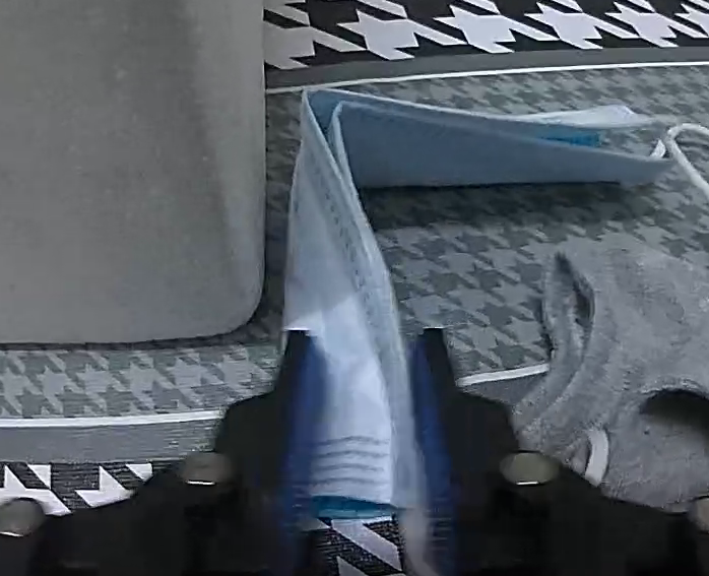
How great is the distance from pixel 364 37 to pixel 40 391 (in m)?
0.150

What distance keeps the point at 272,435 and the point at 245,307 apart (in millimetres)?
48

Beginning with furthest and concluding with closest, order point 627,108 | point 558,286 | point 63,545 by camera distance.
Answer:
point 627,108
point 558,286
point 63,545

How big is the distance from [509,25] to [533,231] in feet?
0.304

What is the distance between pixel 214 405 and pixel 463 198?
0.269 feet

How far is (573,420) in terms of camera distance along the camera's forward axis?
11.3 cm

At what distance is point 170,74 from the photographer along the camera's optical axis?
74mm

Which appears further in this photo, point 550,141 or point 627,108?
point 627,108

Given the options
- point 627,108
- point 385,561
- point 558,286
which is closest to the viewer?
point 385,561

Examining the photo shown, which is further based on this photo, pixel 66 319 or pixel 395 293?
pixel 395 293

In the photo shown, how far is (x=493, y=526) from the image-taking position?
0.236 feet

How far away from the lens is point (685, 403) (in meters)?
0.102

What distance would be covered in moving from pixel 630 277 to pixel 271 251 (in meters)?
0.085

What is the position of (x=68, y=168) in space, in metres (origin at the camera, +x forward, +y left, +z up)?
(0.086, 0.043, 0.017)

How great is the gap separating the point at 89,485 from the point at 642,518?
4.16 inches

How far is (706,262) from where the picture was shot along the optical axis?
15.1 cm

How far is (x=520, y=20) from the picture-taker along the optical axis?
0.678 ft

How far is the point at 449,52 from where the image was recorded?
0.195 meters

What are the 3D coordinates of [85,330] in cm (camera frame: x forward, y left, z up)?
(12.9, 5.9, -1.1)

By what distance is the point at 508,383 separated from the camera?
134 mm

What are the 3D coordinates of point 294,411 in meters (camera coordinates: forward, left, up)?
(0.095, 0.009, -0.019)

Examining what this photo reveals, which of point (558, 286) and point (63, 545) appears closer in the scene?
point (63, 545)

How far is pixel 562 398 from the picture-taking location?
4.61 inches
